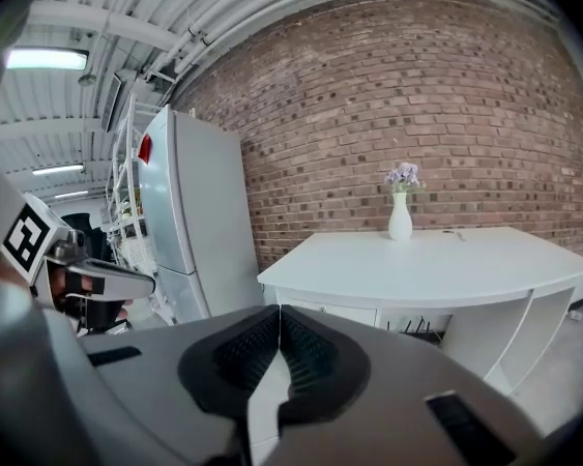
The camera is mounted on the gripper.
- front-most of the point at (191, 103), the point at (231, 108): point at (231, 108)
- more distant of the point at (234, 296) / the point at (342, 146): point at (234, 296)
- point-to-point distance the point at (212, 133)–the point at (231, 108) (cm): 50.6
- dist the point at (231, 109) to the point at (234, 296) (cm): 144.5
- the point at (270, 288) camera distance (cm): 120.7
